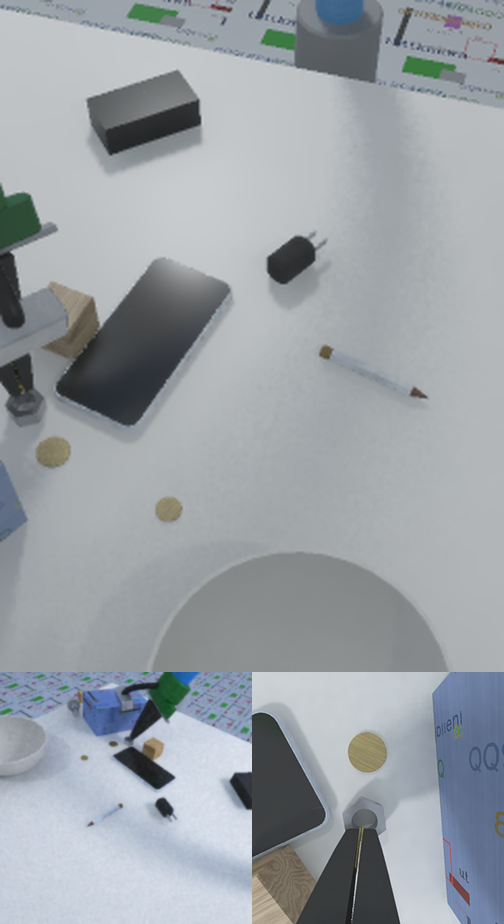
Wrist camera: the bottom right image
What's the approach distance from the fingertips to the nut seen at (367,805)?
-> 1.2 cm.
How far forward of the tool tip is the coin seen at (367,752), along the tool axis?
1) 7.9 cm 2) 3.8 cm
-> 2
